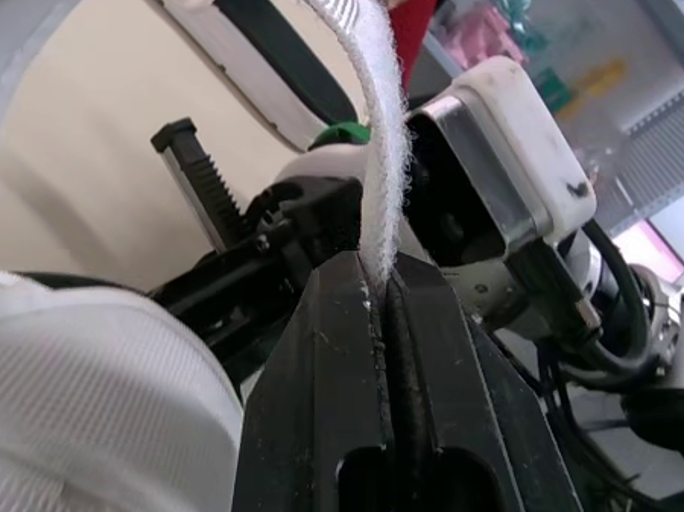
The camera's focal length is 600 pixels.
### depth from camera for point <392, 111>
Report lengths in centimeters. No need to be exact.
8 cm

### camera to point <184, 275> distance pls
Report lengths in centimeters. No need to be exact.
15 cm

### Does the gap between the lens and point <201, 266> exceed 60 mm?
yep

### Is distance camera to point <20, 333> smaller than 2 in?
nope

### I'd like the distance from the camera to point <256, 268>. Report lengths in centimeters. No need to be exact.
16 cm

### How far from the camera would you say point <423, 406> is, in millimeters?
64 mm

